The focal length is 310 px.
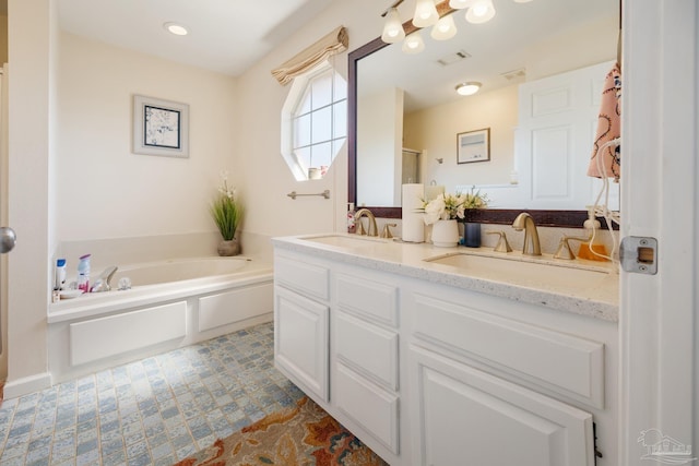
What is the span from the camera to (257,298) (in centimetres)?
254

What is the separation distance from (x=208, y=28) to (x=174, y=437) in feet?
9.15

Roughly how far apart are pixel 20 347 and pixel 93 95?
2.08 m

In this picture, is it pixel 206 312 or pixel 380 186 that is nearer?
pixel 380 186

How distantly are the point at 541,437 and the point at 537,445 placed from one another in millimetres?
25

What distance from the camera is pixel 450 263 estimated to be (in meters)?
1.27

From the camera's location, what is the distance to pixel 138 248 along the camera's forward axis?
9.53ft

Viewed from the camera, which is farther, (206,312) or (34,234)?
(206,312)

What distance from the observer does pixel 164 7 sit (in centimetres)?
220

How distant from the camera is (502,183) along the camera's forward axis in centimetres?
137

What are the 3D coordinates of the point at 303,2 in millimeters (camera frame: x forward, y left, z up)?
(2174, 326, 1620)

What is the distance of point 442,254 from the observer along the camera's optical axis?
1231 mm

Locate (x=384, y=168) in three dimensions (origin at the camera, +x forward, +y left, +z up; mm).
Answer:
(1888, -217, 393)

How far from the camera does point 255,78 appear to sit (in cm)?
311

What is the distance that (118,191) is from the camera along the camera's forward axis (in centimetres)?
279

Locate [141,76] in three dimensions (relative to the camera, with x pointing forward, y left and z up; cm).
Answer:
(285, 192, 144)

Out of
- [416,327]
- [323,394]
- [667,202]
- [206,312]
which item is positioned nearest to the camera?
[667,202]

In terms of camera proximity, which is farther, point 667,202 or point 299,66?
point 299,66

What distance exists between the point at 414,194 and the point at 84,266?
2157 mm

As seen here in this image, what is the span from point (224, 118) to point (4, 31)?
161cm

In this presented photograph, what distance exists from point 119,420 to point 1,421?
527 millimetres

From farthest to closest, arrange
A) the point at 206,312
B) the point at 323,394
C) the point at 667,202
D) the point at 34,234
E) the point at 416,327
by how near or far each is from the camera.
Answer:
the point at 206,312, the point at 34,234, the point at 323,394, the point at 416,327, the point at 667,202

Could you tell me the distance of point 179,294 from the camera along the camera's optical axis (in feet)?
7.00
